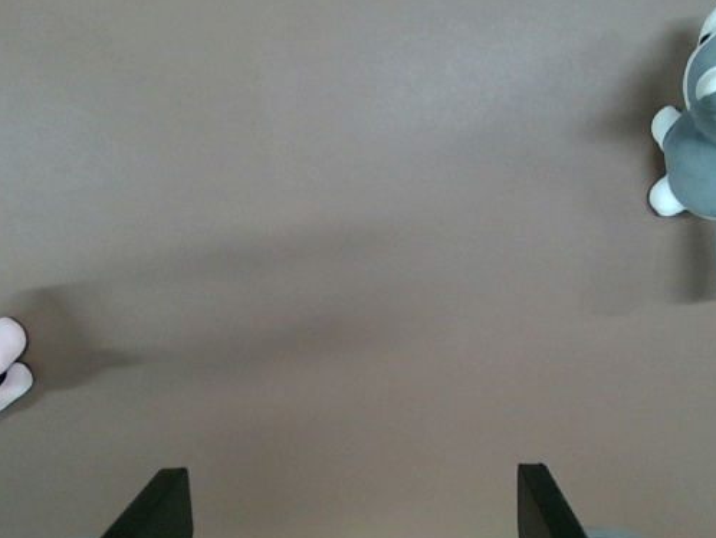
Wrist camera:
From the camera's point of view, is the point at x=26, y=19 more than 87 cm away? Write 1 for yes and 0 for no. 0
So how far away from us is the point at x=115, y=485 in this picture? 68.4 cm
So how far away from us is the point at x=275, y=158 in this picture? 59.1 cm
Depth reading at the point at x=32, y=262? 63.1 cm
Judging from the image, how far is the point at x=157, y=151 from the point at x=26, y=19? 17.8 cm
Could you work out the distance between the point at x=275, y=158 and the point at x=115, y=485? 43.9 cm
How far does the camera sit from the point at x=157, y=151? 59.8 cm
